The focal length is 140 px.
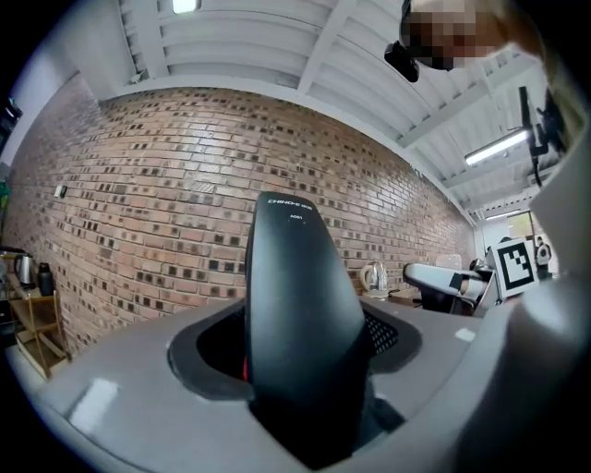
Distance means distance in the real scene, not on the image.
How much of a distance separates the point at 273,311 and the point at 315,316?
24 millimetres

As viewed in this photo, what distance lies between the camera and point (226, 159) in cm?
70.1

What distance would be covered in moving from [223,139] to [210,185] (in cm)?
33.2

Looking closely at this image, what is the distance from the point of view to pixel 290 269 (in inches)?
3.56

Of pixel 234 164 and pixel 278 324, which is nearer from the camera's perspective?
pixel 278 324

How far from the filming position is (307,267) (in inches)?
3.71

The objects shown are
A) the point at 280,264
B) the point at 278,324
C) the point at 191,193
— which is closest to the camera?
the point at 278,324

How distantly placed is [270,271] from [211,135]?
102.0 centimetres

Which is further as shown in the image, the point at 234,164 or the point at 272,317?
the point at 234,164

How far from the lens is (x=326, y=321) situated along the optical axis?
0.072 metres

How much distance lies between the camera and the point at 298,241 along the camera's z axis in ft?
0.341

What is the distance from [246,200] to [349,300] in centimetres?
72.8

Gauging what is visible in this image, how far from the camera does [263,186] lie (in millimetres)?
756

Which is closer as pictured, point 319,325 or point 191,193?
point 319,325

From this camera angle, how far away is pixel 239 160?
2.391 ft

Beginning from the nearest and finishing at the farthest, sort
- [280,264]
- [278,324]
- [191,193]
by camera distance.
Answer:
[278,324], [280,264], [191,193]

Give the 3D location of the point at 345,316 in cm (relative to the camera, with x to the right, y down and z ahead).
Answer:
(3.0, 5.1, 7.6)

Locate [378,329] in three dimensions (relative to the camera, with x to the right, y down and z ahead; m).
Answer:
(0.049, 0.058, 0.067)

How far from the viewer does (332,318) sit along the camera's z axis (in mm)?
74

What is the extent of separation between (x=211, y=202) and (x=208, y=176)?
0.510 feet

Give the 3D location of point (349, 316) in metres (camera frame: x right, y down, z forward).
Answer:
(0.033, 0.052, 0.076)

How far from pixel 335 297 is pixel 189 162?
93.7 cm

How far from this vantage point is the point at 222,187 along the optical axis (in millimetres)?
670
